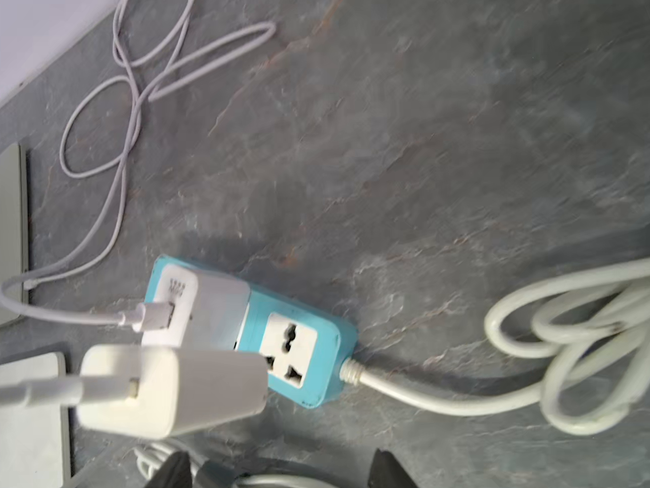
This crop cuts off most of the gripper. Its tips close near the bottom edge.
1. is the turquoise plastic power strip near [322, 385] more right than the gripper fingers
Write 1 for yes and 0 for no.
1
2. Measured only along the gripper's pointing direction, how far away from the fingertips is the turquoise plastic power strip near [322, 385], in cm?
Roughly 8.4 cm
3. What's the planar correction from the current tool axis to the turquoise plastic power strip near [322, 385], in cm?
2.5 cm right, 4.5 cm down
